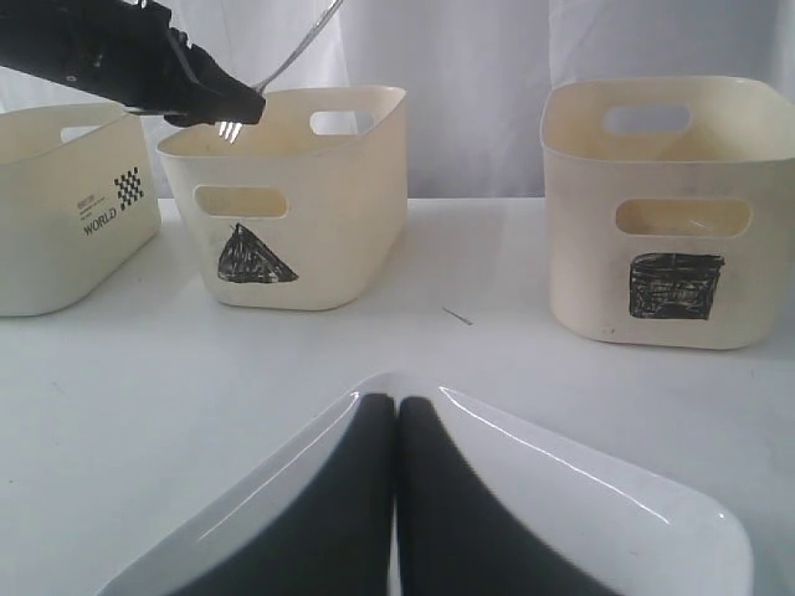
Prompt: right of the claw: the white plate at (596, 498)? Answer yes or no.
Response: yes

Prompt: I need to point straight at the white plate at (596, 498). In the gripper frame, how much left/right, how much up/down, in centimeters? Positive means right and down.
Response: 11.4, 16.6

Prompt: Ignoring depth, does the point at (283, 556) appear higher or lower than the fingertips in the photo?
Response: lower

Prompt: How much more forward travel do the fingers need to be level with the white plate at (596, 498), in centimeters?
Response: 17.5

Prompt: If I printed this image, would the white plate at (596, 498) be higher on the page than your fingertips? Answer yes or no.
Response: no

